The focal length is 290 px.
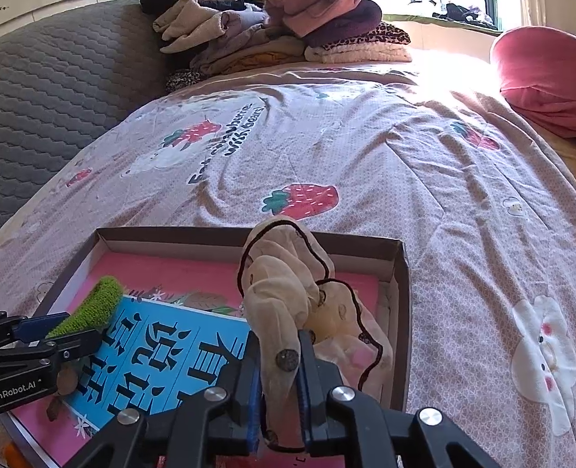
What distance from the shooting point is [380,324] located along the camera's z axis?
0.534ft

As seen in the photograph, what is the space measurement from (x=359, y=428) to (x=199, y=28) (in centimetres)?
124.9

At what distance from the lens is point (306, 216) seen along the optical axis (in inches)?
10.29

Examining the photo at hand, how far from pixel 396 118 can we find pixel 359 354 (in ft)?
1.231

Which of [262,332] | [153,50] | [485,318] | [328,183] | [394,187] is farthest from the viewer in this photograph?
[153,50]

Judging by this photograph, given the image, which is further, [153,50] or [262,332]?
[153,50]

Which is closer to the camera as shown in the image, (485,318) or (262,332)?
(262,332)

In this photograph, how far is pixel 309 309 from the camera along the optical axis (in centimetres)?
12.0

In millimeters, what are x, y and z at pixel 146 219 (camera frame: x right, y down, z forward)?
(-165, -20, 305)

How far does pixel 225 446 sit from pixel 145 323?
0.556 ft

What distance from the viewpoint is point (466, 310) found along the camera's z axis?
0.526 feet

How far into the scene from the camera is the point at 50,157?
61.1 cm

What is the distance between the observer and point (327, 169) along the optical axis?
309 millimetres

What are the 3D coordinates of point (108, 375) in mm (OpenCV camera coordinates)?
(-135, 102, 162)

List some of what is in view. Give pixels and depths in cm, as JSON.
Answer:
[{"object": "beige scrunchie", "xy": [284, 294], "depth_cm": 11.7}]

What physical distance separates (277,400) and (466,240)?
7.83 inches

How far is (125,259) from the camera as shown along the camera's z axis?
258 mm

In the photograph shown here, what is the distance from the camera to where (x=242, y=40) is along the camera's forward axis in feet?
3.035
